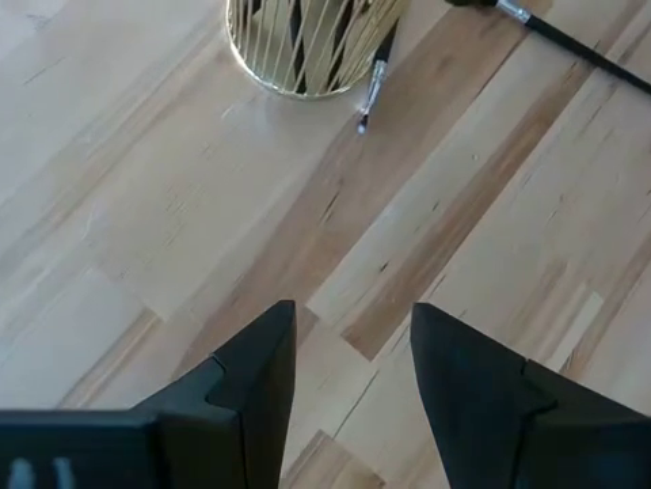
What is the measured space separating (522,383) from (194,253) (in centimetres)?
16.6

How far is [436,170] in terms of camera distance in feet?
0.766

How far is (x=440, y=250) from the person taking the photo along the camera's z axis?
230 mm

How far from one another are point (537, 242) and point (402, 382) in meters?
0.108

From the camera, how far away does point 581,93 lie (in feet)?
0.846

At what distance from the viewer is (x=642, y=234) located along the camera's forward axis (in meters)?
0.258

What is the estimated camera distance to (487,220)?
0.237m

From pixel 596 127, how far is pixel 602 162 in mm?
21

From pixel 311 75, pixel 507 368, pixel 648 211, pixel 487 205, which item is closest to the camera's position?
pixel 507 368

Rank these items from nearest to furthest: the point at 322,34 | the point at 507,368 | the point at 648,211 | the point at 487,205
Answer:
1. the point at 507,368
2. the point at 322,34
3. the point at 487,205
4. the point at 648,211

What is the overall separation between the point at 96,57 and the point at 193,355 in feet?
0.474

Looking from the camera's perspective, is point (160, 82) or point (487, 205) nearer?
point (160, 82)

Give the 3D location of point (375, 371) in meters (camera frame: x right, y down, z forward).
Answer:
(0.024, 0.063, 0.216)

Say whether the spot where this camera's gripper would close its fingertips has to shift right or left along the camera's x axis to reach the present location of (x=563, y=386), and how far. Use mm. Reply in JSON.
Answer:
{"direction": "right", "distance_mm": 27}

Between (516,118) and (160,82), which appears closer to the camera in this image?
(160,82)

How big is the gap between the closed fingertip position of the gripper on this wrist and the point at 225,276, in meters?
0.111

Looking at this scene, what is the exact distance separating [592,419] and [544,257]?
20.5cm

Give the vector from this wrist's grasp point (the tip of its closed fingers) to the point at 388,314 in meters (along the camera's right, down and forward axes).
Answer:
(0.022, 0.015, 0.111)

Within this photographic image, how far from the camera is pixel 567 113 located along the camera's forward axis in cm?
25.4

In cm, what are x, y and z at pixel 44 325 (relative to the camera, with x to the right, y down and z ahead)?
(-12.2, 3.5, 18.7)

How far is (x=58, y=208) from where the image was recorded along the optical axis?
0.634ft

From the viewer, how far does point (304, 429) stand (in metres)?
0.206

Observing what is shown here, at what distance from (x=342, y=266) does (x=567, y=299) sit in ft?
0.427

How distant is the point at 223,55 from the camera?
21.5 centimetres

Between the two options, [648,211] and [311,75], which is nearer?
[311,75]

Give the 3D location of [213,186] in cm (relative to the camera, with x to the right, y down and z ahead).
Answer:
(-5.3, -2.7, 20.8)

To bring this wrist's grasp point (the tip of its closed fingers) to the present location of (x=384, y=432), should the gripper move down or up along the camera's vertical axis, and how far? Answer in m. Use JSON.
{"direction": "down", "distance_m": 0.072}
